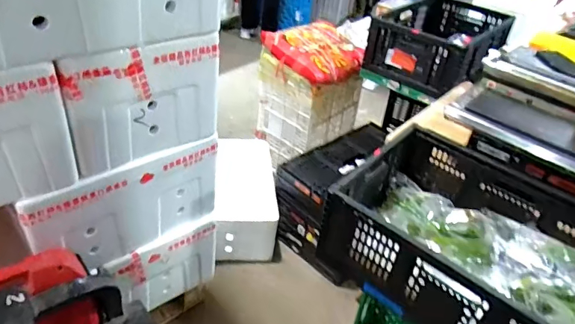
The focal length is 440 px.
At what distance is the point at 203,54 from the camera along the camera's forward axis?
0.989 m

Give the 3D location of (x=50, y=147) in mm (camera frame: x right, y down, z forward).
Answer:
(-465, -29, 864)

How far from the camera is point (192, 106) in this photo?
104.3 centimetres

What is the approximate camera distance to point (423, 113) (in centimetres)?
131.5

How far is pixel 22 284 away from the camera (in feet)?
2.851

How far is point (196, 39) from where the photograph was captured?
0.959 meters

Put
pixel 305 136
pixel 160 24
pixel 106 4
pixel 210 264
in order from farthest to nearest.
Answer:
pixel 305 136 > pixel 210 264 > pixel 160 24 > pixel 106 4

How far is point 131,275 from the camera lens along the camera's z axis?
117.6cm

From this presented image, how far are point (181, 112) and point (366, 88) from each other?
1771mm

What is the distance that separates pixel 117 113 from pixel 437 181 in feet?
2.614

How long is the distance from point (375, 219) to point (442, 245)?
0.242 meters

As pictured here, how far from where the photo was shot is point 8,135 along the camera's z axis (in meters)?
0.802

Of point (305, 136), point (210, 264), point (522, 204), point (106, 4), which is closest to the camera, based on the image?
point (106, 4)

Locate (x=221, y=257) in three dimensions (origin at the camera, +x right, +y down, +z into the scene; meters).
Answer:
(-0.236, 0.340, 1.577)

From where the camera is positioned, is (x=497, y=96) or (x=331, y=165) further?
(x=331, y=165)

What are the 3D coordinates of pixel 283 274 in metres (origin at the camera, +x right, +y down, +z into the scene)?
(-0.015, 0.410, 1.609)

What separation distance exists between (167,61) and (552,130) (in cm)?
90.3

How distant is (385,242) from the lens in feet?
2.898

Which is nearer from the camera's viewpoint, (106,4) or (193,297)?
(106,4)

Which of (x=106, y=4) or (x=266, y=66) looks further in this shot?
(x=266, y=66)

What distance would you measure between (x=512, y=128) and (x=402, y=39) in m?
0.641

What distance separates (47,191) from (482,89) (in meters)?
1.066

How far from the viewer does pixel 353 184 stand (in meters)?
0.984
